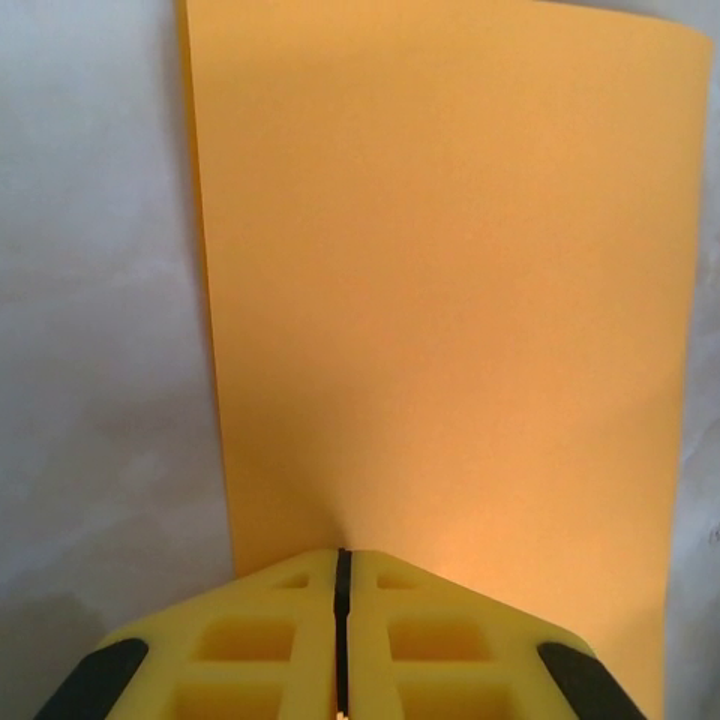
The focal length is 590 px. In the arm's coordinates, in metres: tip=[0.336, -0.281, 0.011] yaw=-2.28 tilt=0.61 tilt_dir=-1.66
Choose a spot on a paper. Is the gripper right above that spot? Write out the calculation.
Paper: pixel (452, 285)
Going straight down, the gripper lands at: (338, 577)
Error right in the image ≈ 0.020 m
Error up in the image ≈ 0.046 m
Image right, in the arm's axes = (cos(yaw), sin(yaw)) = (cos(-2.28), sin(-2.28)) = (-0.651, -0.759)
Image up, in the arm's axes = (-sin(yaw), cos(yaw)) = (0.759, -0.651)
Move = error right * image right + error up * image up = 0.020 * (-0.651, -0.759) + 0.046 * (0.759, -0.651) = (0.022, -0.045) m
Goal = tip + move = (0.336, -0.281) + (0.022, -0.045) = (0.358, -0.326) m
Length of the move = sqrt(0.022^2 + (-0.045)^2) = 0.050 m
Lined up (within 0.02 m)? 0.050 >= 0.02, so no
